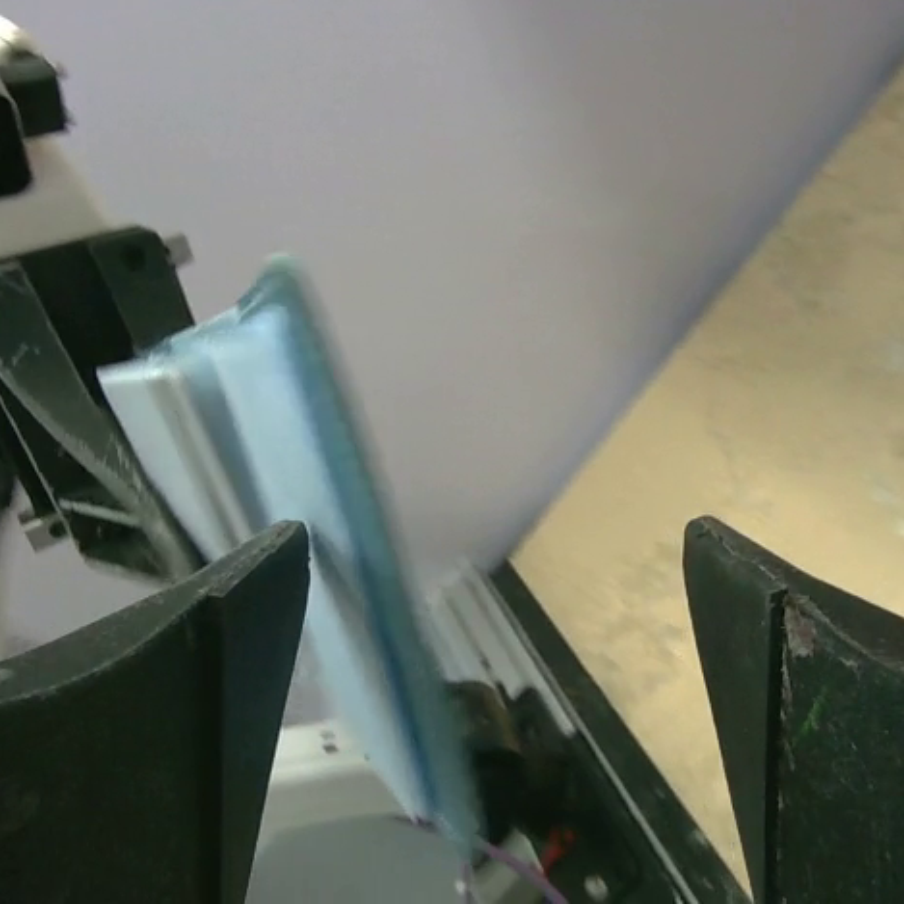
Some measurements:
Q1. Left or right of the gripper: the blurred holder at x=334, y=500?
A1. left

